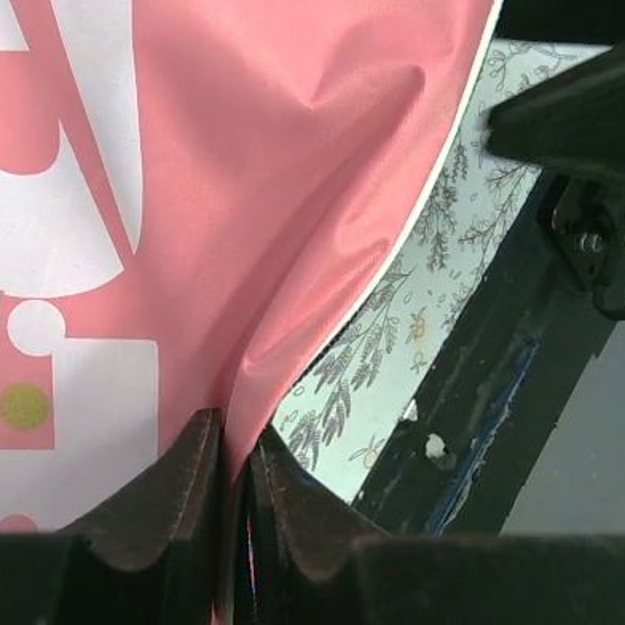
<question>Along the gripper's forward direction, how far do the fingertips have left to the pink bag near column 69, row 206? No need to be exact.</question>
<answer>0.03 m.</answer>
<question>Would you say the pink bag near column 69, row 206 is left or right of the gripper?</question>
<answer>Left.</answer>
